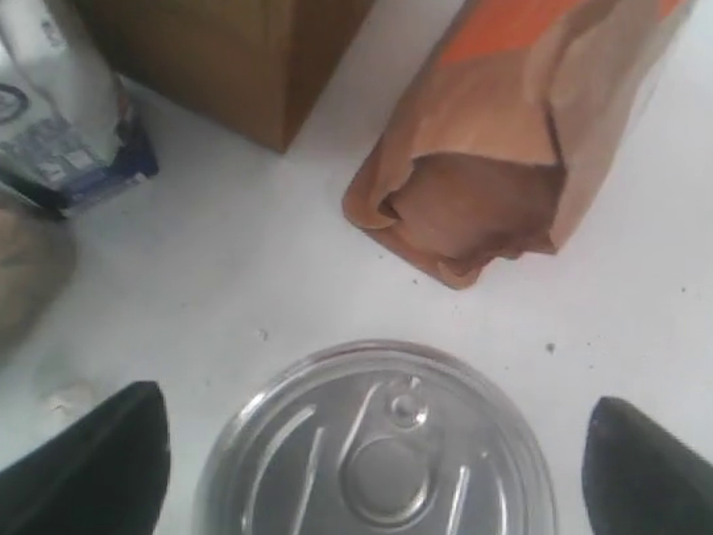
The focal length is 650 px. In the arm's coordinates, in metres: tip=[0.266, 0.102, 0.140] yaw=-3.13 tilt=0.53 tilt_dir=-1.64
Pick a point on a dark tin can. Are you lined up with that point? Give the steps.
Dark tin can: pixel (377, 489)
Going straight down, the gripper lands at: (378, 455)
Error right in the image ≈ 0.000 m
Error up in the image ≈ -0.007 m
Image right, in the arm's axes = (cos(yaw), sin(yaw)) = (cos(-3.13), sin(-3.13)) = (-1.000, -0.012)
Image up, in the arm's axes = (-sin(yaw), cos(yaw)) = (0.012, -1.000)
Move = error right · image right + error up · image up = 0.000 · (-1.000, -0.012) + (-0.007) · (0.012, -1.000) = (0.000, 0.007) m
Goal = tip + move = (0.266, 0.102) + (0.000, 0.007) = (0.266, 0.109) m
Distance to move = √(0.000² + 0.007²) = 0.007 m
Lined up (within 0.02 m)? 0.007 < 0.02, so yes
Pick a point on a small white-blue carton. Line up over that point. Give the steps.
Small white-blue carton: pixel (59, 117)
Going straight down, the gripper lands at: (378, 455)
Error right in the image ≈ -0.089 m
Error up in the image ≈ 0.088 m
Image right, in the arm's axes = (cos(yaw), sin(yaw)) = (cos(-3.13), sin(-3.13)) = (-1.000, -0.012)
Image up, in the arm's axes = (-sin(yaw), cos(yaw)) = (0.012, -1.000)
Move = error right · image right + error up · image up = -0.089 · (-1.000, -0.012) + 0.088 · (0.012, -1.000) = (0.090, -0.087) m
Goal = tip + move = (0.266, 0.102) + (0.090, -0.087) = (0.356, 0.015) m
Distance to move = √(0.090² + (-0.087)²) = 0.125 m
Lined up before the move (within 0.02 m)? 0.125 ≥ 0.02, so no
